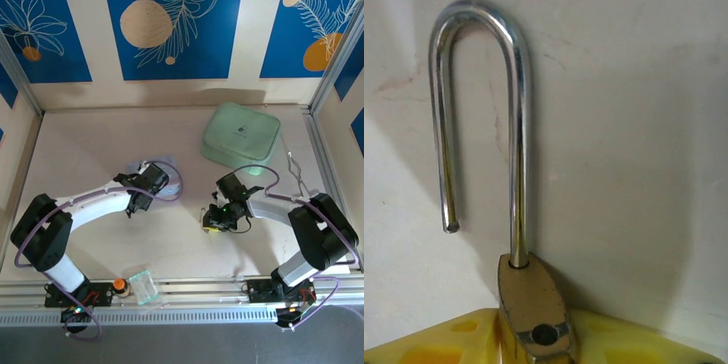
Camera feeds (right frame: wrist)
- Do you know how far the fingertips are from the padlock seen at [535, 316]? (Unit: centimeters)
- about 2.4 cm
